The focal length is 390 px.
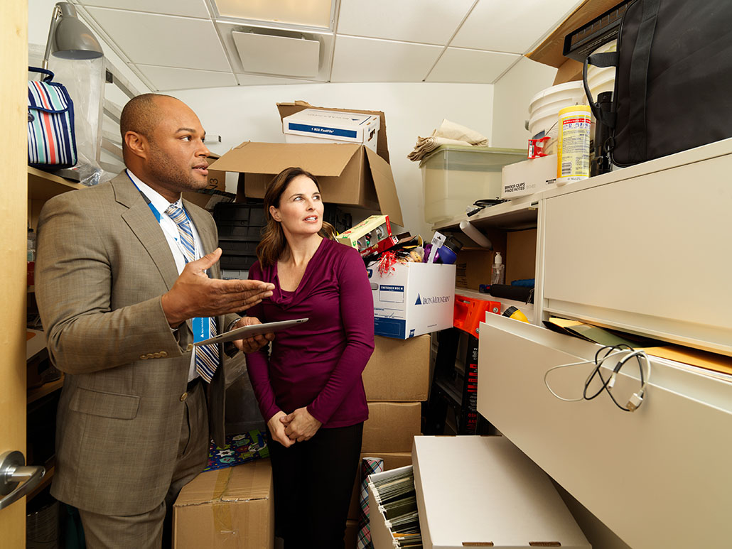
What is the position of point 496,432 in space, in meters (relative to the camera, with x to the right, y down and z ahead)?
(0.59, 0.72, 1.78)

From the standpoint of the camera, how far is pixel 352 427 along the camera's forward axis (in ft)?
4.61

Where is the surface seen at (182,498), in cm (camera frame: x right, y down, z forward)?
(-58, 71, 124)

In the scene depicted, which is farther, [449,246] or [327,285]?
[449,246]

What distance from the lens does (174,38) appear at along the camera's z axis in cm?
212

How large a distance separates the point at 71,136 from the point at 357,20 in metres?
1.45

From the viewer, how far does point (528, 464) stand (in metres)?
1.13

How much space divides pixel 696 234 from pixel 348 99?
2499 mm

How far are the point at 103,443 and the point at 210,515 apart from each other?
1.43 ft

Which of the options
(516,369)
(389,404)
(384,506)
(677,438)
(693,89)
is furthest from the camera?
(389,404)

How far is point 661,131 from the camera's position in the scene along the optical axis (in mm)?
729

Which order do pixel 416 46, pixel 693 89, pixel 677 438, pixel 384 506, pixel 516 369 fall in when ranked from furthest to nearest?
pixel 416 46 > pixel 384 506 > pixel 516 369 > pixel 693 89 > pixel 677 438

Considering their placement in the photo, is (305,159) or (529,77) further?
(529,77)

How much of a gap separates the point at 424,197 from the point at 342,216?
55 cm

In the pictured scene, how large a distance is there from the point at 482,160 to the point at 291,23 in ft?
3.98

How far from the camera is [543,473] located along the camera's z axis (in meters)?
1.10

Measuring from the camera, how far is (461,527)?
0.88 metres

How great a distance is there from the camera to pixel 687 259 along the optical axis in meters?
0.60

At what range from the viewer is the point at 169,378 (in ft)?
3.52

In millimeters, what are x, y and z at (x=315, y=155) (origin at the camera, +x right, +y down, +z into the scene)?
(-248, -583, 1917)

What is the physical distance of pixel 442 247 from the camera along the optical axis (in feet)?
6.24

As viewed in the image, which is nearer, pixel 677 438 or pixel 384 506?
pixel 677 438

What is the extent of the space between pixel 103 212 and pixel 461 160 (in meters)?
1.56
